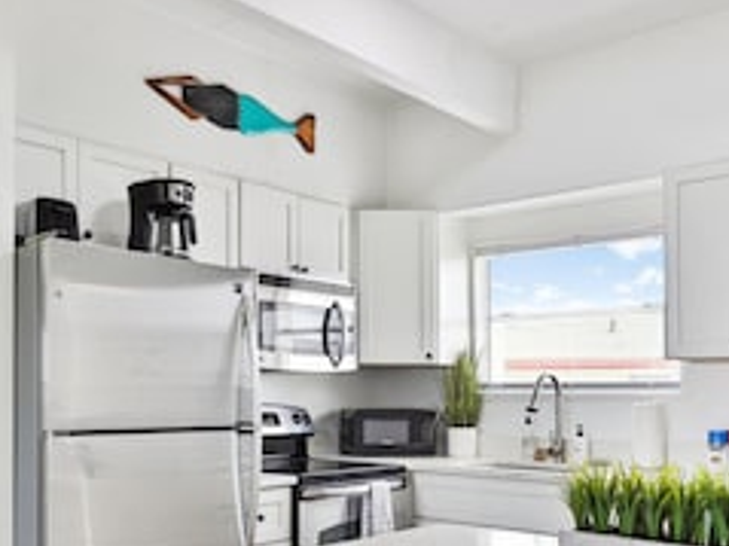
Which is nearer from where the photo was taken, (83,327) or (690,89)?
(83,327)

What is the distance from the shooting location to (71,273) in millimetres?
2594

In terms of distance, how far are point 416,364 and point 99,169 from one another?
1.96 metres

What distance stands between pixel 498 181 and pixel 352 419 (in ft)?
4.59

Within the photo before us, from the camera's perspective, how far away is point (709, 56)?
13.6 feet

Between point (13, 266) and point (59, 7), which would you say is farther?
point (59, 7)

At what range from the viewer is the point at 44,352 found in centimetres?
249

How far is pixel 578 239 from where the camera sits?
4681 millimetres

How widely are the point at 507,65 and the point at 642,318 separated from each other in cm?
138

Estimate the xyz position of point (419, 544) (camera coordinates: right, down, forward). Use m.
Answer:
(0.11, 0.57, 1.84)

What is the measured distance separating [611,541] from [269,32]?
2361 millimetres

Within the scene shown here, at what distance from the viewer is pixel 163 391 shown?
2.85m

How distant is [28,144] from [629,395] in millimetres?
2917

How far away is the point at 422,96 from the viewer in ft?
13.1

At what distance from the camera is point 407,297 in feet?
15.4

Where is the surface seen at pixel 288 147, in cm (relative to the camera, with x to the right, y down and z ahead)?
(-40, -60, 447)

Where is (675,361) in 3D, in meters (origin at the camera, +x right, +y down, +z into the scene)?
(1.34, 0.41, 4.13)

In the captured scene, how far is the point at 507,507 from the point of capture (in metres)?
3.89

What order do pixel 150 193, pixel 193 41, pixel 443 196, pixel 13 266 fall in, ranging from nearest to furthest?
pixel 13 266, pixel 150 193, pixel 193 41, pixel 443 196

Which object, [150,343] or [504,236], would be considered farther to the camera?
[504,236]

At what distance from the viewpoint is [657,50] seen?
4.27m

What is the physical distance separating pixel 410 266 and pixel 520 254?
23.6 inches

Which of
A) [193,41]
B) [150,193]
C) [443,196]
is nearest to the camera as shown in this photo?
[150,193]
